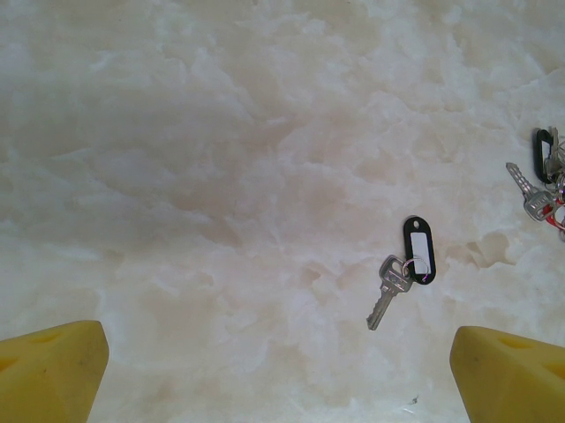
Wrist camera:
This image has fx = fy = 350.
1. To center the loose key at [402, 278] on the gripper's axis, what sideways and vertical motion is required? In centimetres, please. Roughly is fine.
9 right, then 7 down
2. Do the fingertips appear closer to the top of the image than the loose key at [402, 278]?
No.
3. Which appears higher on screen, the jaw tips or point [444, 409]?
The jaw tips.
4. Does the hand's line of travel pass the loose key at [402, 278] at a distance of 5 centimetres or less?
No.
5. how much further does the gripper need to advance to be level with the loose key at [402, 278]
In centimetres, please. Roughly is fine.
13
